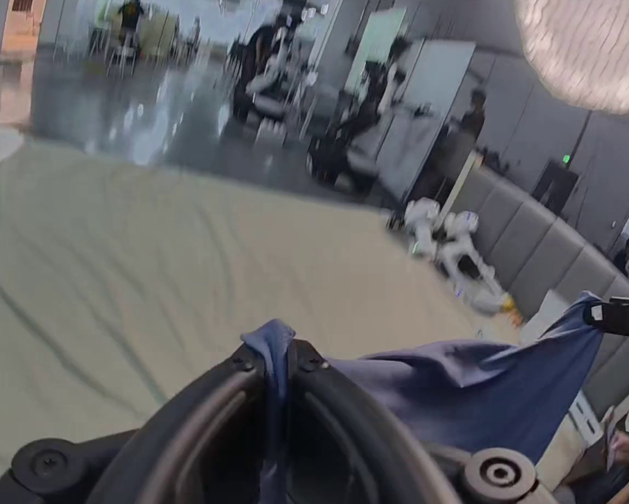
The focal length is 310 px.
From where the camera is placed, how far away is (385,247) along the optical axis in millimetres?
1041

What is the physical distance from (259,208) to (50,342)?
68.9 cm

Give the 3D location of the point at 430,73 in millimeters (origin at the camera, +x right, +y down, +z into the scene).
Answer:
(1290, -1850, 2812)

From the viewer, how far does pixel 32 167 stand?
58.7 centimetres

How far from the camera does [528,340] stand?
81.9cm

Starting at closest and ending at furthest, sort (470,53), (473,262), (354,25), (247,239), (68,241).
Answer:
(68,241)
(247,239)
(473,262)
(470,53)
(354,25)

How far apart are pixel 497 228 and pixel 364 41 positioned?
13.001 ft

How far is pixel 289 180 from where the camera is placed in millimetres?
2608

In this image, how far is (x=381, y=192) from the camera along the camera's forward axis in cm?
329.1

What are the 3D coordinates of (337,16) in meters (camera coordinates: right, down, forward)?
(0.533, -4.280, 4.611)

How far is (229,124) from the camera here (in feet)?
11.264

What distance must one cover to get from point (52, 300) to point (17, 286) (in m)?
0.075

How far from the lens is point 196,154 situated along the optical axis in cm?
236.5

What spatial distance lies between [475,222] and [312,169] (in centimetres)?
195.5

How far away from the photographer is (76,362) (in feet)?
1.094

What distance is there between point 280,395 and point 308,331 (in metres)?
0.512

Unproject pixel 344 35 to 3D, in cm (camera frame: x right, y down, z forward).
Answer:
(65.5, -397.0, 483.0)

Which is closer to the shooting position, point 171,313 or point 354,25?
point 171,313

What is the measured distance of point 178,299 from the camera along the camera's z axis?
51.8 centimetres

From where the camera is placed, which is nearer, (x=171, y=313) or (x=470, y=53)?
(x=171, y=313)

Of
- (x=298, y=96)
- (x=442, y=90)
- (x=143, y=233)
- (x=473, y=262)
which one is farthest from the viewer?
(x=298, y=96)

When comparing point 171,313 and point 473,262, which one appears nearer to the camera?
point 171,313

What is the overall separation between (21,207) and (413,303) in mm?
1009
